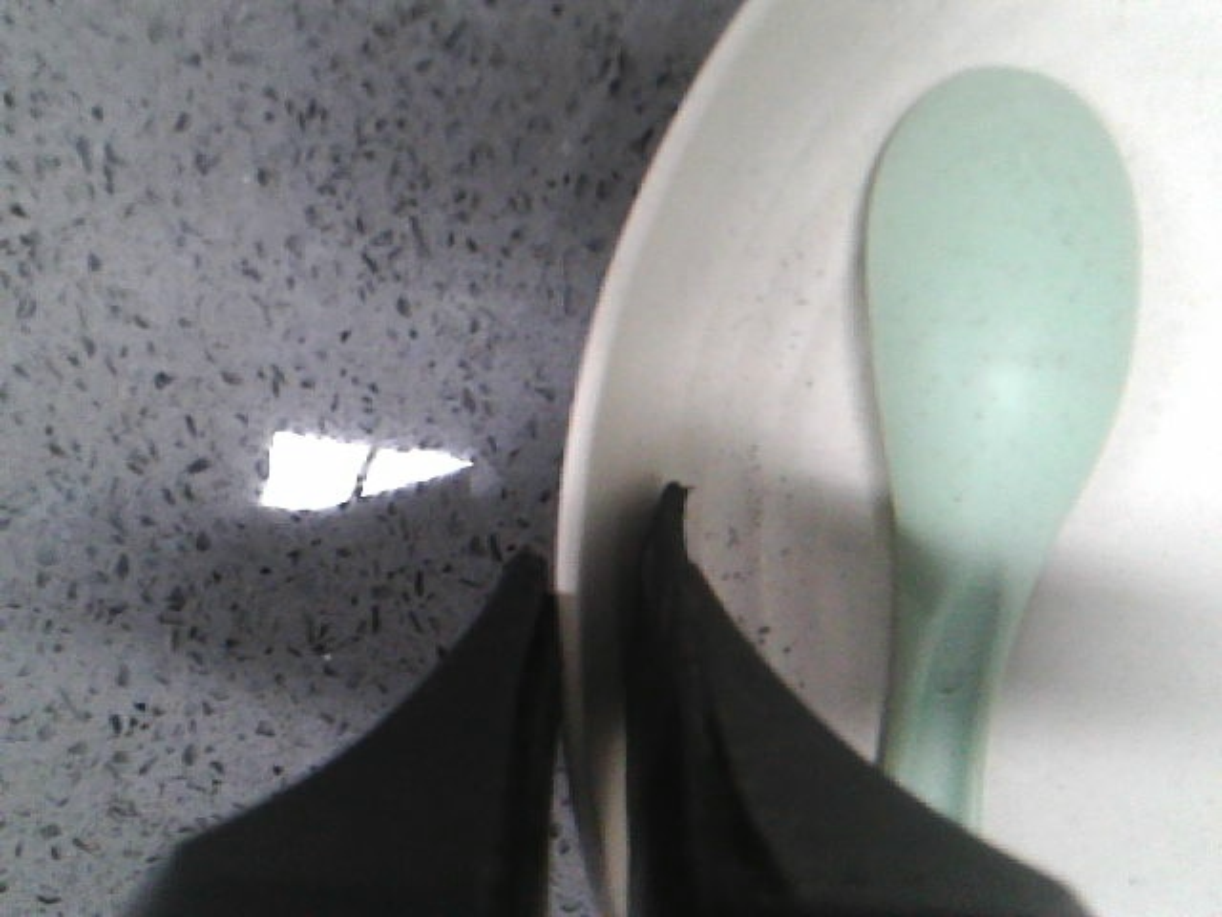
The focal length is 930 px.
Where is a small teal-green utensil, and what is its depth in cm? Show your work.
Position in the image: (1003, 218)
Edges: (1001, 69), (1001, 671)
Size in the image = 671 - 69 = 602 px
True size ≈ 8.9 cm
Depth = focal length · true size / size in the image = 930 · 8.9 / 602 = 13.7 cm
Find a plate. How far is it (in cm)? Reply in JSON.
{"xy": [722, 383], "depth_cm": 13.5}
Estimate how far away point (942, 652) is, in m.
0.14
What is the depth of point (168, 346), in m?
0.13
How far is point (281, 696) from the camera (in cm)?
13.8
